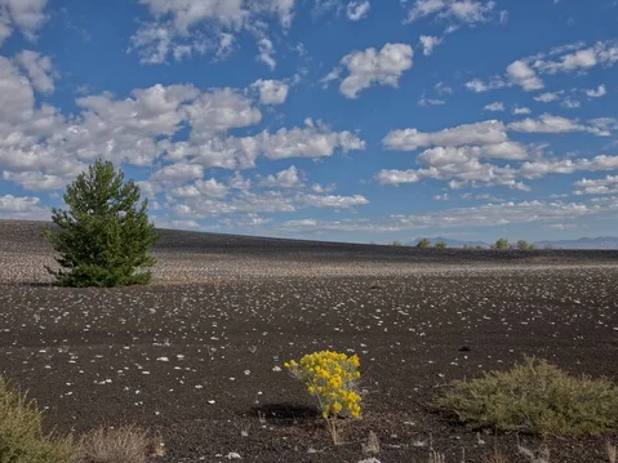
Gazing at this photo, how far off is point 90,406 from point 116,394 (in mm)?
560

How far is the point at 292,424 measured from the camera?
7.43m

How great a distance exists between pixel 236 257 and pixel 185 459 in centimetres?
4946

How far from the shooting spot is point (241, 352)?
11592 millimetres

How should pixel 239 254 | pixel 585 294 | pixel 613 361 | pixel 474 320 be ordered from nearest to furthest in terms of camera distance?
1. pixel 613 361
2. pixel 474 320
3. pixel 585 294
4. pixel 239 254

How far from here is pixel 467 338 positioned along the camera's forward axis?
13.1m

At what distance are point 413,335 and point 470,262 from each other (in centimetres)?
4314

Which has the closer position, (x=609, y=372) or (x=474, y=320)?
(x=609, y=372)

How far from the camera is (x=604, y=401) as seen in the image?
709 centimetres

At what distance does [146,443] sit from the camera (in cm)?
634

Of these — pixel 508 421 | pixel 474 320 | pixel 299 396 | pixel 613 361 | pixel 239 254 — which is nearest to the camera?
pixel 508 421

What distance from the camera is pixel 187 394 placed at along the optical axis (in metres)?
8.81

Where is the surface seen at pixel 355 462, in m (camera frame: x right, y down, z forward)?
(0.43, 2.15, 5.93)

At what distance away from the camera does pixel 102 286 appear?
75.1 ft

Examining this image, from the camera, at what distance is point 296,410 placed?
8066 millimetres

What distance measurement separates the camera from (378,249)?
226 ft

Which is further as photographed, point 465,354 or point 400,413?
point 465,354

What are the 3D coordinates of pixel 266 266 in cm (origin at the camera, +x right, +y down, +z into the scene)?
(-305, 249, 4517)

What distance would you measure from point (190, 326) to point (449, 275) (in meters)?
18.7

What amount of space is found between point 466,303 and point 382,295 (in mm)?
3023

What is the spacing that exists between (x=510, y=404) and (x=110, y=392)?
17.4 ft

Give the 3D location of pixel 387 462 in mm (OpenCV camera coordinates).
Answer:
(723, 2127, 5866)

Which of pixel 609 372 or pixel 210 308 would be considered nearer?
pixel 609 372
